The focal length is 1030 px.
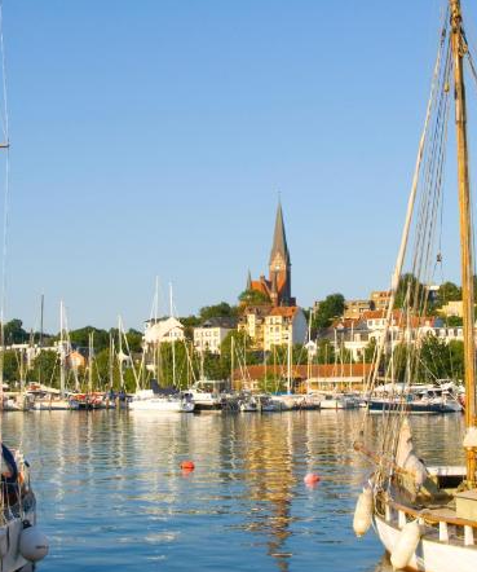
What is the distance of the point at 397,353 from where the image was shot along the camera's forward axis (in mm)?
31541

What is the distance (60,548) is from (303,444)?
43143mm

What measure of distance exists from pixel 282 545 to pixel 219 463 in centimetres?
2730

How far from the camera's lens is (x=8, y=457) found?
95.8ft

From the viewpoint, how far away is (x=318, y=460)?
60188 mm

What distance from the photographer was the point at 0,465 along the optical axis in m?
27.9

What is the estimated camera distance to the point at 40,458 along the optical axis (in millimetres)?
62959

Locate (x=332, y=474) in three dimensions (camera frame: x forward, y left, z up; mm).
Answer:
(51981, -4721, -9402)

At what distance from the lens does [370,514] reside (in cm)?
2607

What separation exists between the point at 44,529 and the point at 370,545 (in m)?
11.1

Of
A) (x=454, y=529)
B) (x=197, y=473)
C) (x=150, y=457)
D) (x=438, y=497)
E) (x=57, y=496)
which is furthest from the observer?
(x=150, y=457)

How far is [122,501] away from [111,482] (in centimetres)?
696

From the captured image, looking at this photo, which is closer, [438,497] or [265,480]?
[438,497]

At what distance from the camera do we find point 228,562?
2925 cm

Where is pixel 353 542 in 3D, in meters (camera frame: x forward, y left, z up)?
(32.11, -3.55, -7.91)

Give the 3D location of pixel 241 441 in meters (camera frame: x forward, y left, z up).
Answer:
(77.38, -0.19, -11.59)

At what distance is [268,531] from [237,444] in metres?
40.4

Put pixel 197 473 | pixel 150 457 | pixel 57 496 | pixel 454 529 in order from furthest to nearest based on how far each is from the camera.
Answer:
pixel 150 457 → pixel 197 473 → pixel 57 496 → pixel 454 529

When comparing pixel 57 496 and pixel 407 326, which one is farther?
pixel 57 496

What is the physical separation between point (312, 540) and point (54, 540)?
8141 mm

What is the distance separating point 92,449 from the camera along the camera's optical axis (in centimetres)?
6978

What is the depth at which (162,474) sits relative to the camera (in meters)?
53.0

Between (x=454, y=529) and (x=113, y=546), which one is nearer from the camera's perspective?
(x=454, y=529)
